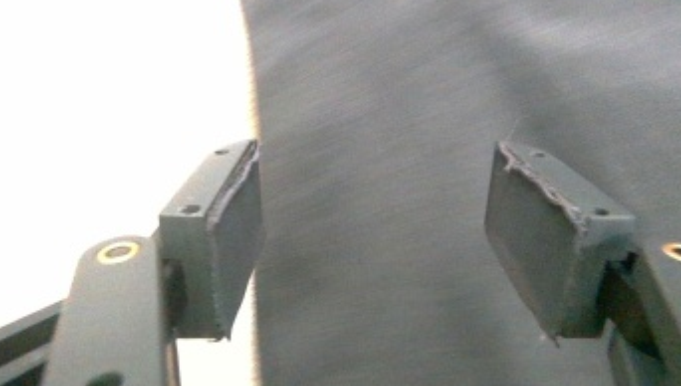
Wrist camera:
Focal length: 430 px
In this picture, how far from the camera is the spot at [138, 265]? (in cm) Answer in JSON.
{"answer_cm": 6.8}
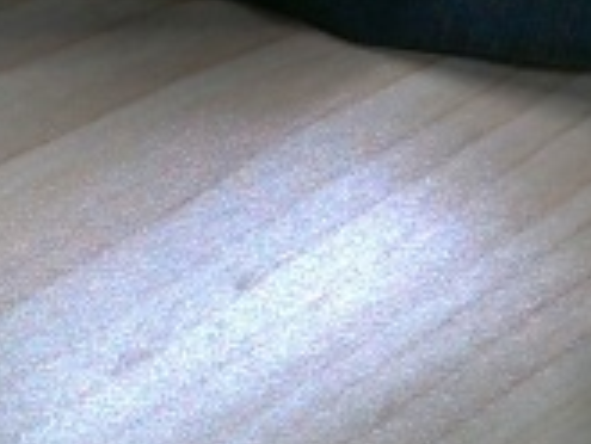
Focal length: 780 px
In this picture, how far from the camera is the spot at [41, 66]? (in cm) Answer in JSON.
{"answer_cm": 11.5}
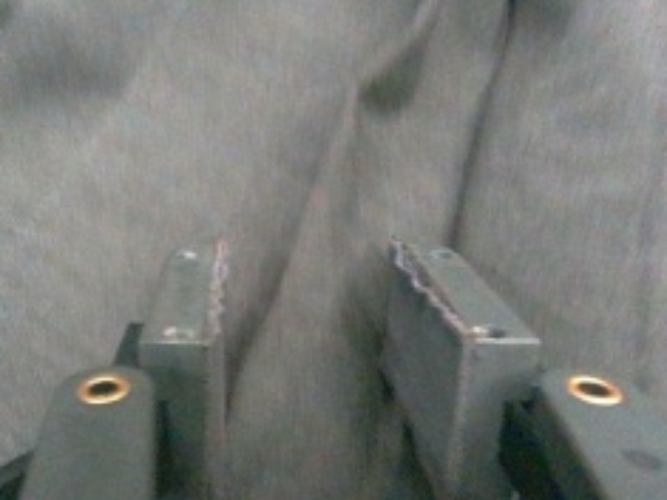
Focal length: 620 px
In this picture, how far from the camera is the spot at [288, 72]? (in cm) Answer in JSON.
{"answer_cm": 14.0}
